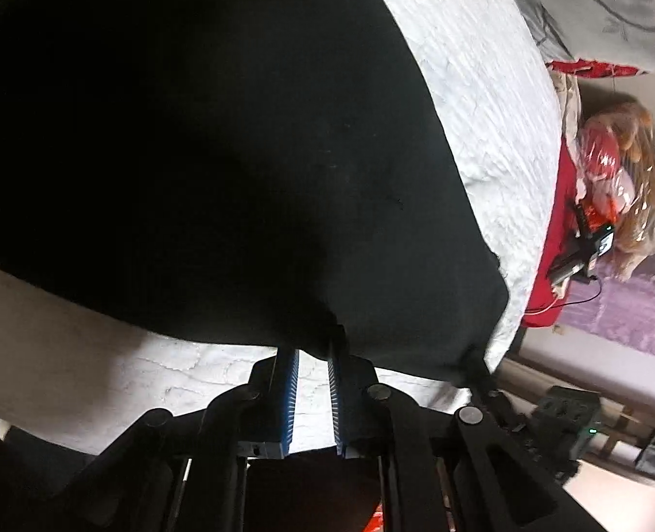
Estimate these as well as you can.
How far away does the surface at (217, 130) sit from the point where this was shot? ~8.7 cm
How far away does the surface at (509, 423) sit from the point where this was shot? ~16.3 cm
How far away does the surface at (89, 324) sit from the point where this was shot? ~7.9 cm
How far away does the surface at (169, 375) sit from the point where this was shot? ~10.6 cm
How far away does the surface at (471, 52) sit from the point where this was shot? ~15.9 cm
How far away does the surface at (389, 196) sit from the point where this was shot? ~13.9 cm
